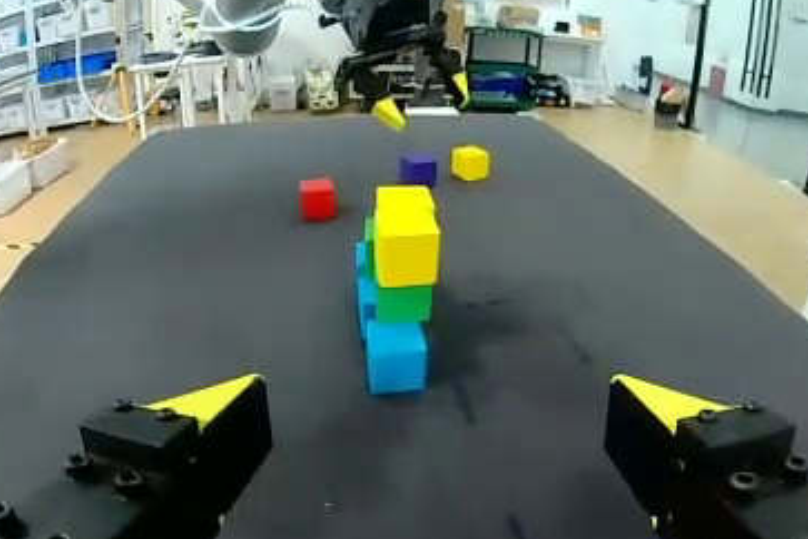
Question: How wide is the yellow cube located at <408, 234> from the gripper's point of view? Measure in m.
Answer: 0.031

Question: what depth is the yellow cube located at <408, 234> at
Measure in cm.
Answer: 22.5

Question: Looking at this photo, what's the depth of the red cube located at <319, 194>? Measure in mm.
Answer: 421

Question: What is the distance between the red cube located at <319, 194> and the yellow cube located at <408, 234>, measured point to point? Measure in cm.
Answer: 22.3

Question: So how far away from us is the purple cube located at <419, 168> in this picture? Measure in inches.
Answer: 19.5

